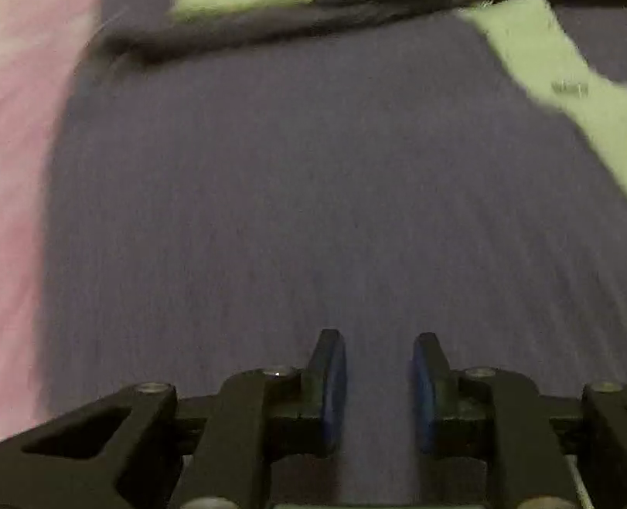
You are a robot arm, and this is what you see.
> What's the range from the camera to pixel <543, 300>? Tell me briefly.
Close to 164 mm.
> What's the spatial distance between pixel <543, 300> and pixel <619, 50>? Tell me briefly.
About 179 mm.
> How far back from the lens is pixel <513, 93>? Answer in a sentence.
It's roughly 236 mm from the lens.
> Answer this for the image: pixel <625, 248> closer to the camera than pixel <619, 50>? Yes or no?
yes
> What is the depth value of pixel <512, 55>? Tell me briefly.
Roughly 258 mm from the viewpoint.
